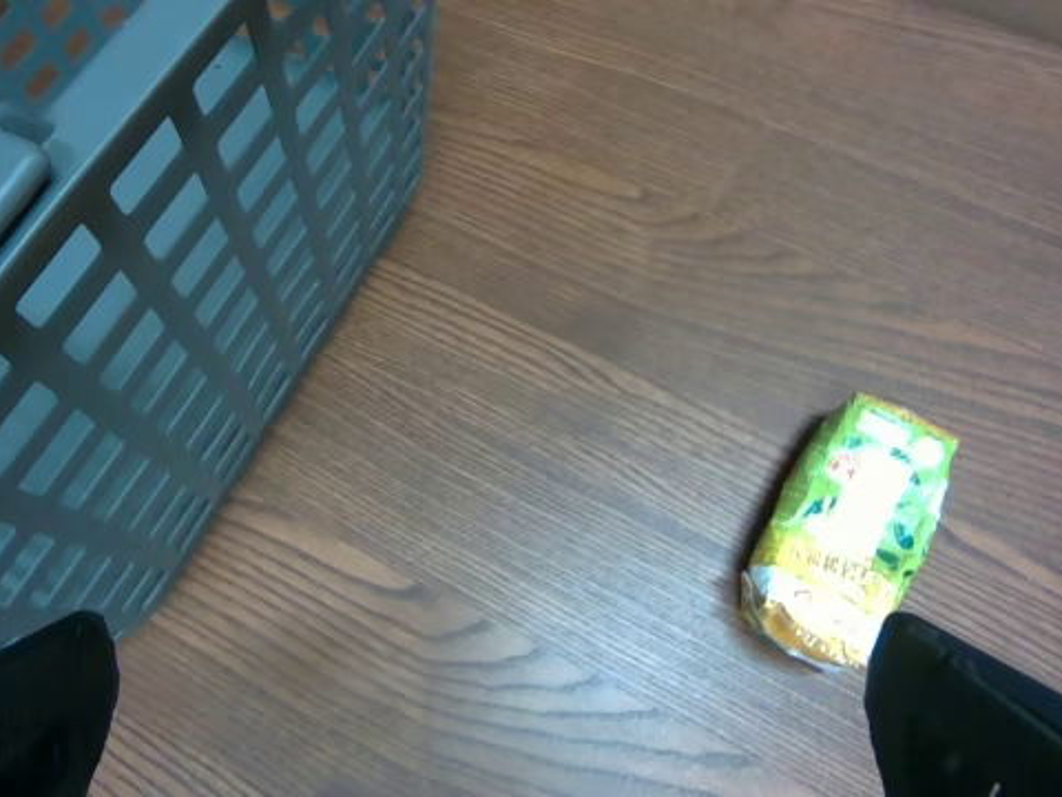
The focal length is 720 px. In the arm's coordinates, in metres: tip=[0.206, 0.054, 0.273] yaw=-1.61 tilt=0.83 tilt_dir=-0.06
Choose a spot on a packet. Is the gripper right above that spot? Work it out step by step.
Packet: pixel (841, 550)
Going straight down, the gripper lands at: (458, 675)
Offset right in the picture ≈ 0.184 m
Offset up in the picture ≈ 0.057 m
Picture right, in the arm's axes = (cos(yaw), sin(yaw)) = (cos(-1.61), sin(-1.61)) = (-0.039, -0.999)
Picture up, in the arm's axes = (-sin(yaw), cos(yaw)) = (0.999, -0.039)
Move = offset right × picture right + offset up × picture up = 0.184 × (-0.039, -0.999) + 0.057 × (0.999, -0.039) = (0.050, -0.186) m
Target = tip + move = (0.206, 0.054) + (0.050, -0.186) = (0.256, -0.132) m
Length of the move = √(0.050² + (-0.186)²) = 0.193 m
Lined up (within 0.02 m)? 0.193 ≥ 0.02, so no
